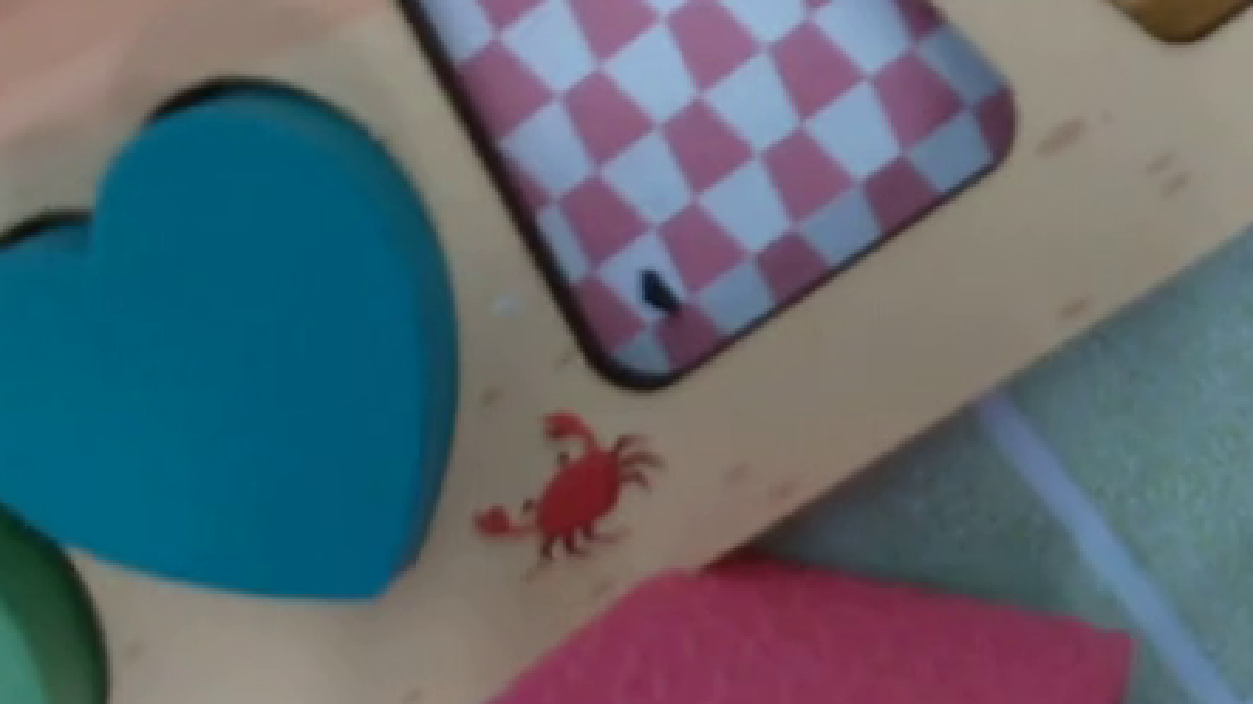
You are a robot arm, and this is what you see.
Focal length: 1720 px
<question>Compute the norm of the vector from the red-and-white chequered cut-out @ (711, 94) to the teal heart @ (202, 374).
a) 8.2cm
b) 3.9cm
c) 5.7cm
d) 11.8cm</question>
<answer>b</answer>
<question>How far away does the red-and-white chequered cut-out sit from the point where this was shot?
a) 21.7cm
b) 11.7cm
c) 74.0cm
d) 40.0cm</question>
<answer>b</answer>
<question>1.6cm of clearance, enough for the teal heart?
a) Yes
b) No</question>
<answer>b</answer>
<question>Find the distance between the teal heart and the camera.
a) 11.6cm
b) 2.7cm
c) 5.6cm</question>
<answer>a</answer>
